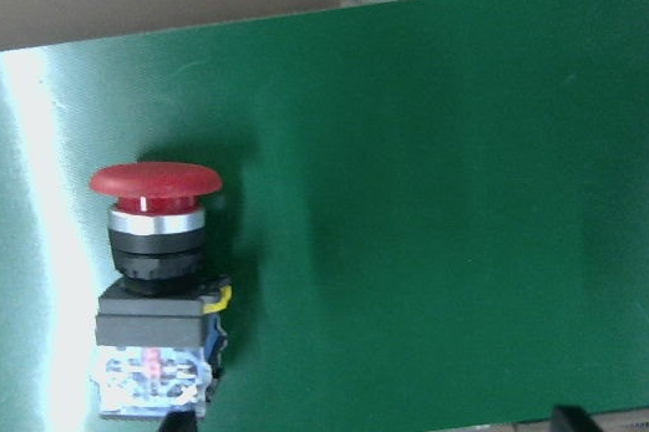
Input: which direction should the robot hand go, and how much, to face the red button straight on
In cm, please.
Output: 6.5 centimeters to the left and 6.5 centimeters up, roughly.
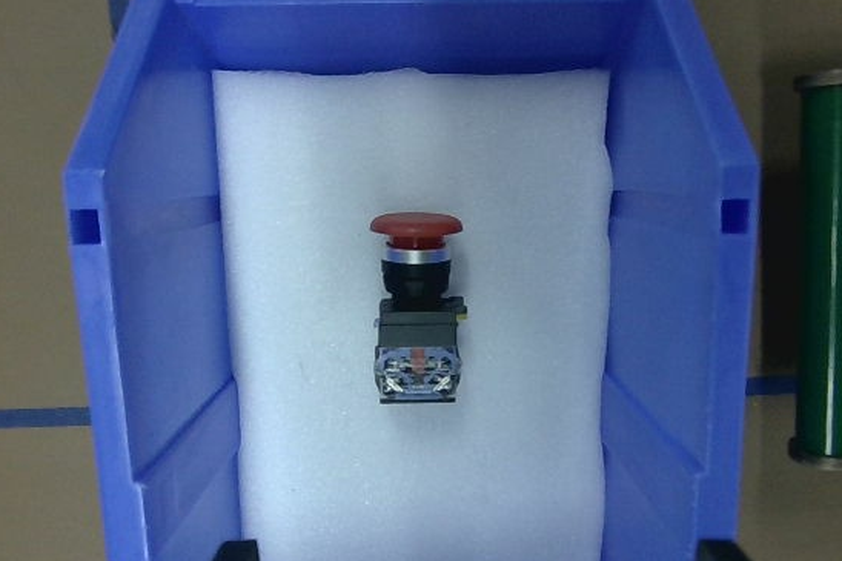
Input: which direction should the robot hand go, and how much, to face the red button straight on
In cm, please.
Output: 2.0 centimeters to the left and 7.1 centimeters up, roughly.
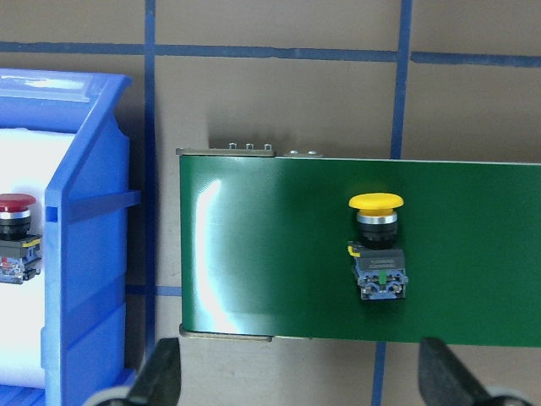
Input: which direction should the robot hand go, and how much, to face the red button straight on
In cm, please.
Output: 24.3 centimeters to the left and 3.9 centimeters up, roughly.
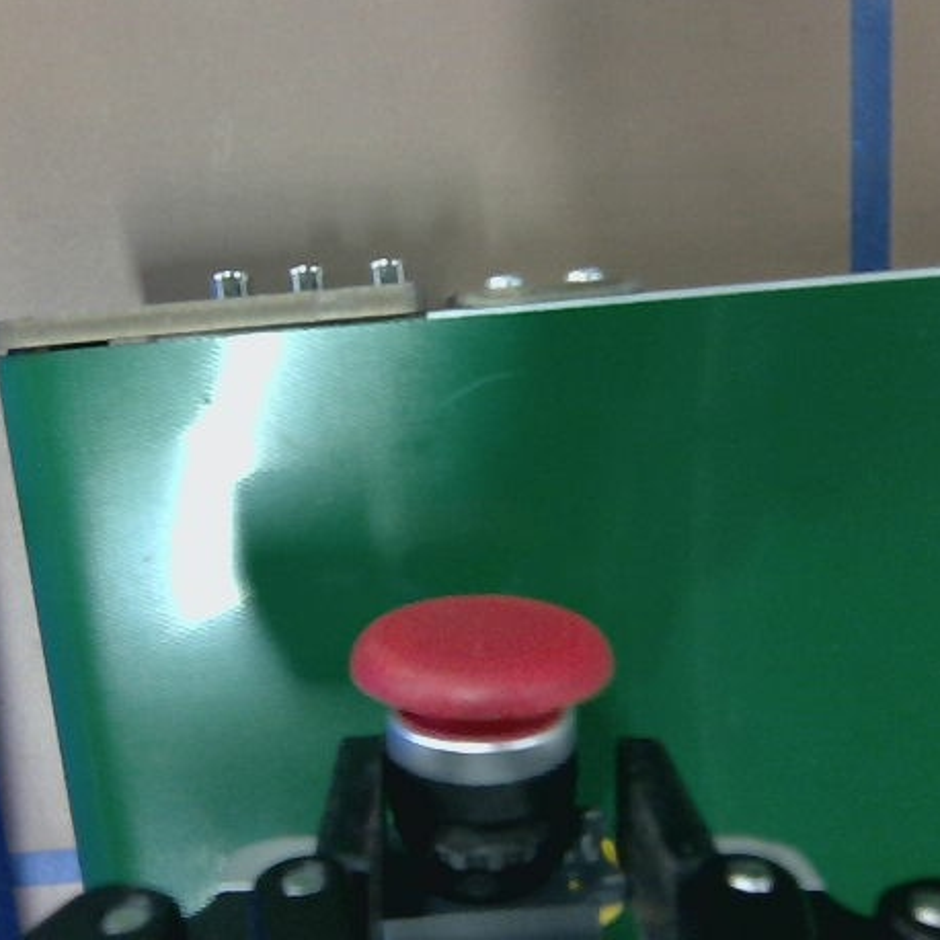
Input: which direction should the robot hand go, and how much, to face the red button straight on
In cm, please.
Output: 0.5 centimeters to the left and 2.7 centimeters up, roughly.
